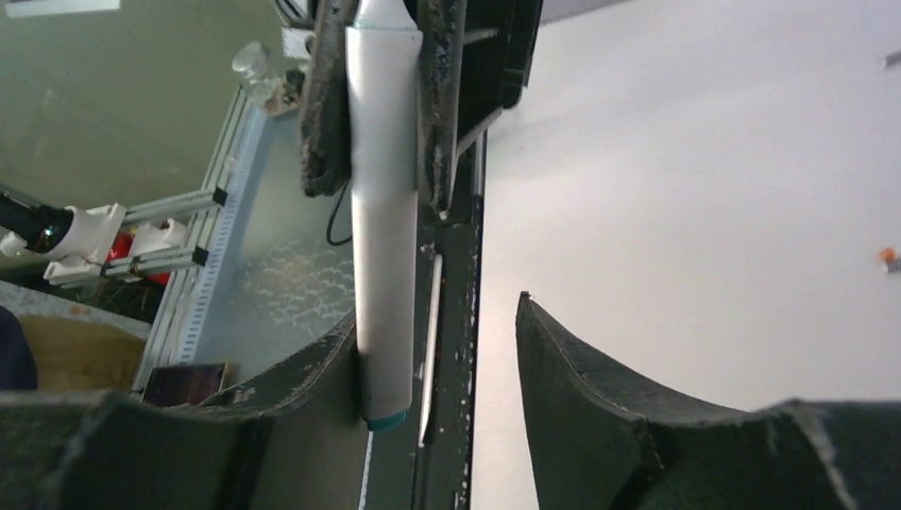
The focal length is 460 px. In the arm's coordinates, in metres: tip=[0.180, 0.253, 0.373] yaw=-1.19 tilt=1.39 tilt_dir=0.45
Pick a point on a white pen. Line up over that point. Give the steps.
White pen: pixel (383, 34)
Spot straight below the gripper: (591, 432)
Error right in the picture ≈ 0.025 m (measured parallel to the ground, though from here the point appears left of the landing spot)
Error up in the picture ≈ 0.013 m
Picture right, in the arm's axes = (cos(yaw), sin(yaw)) = (cos(-1.19), sin(-1.19)) = (0.372, -0.928)
Picture up, in the arm's axes = (-sin(yaw), cos(yaw)) = (0.928, 0.372)
Move = error right · picture right + error up · picture up = 0.025 · (0.372, -0.928) + 0.013 · (0.928, 0.372) = (0.021, -0.018) m
New position = tip + move = (0.180, 0.253) + (0.021, -0.018) = (0.201, 0.235) m
Distance to move = √(0.021² + (-0.018)²) = 0.028 m
Lined up already (within 0.02 m)? 0.028 ≥ 0.02, so no
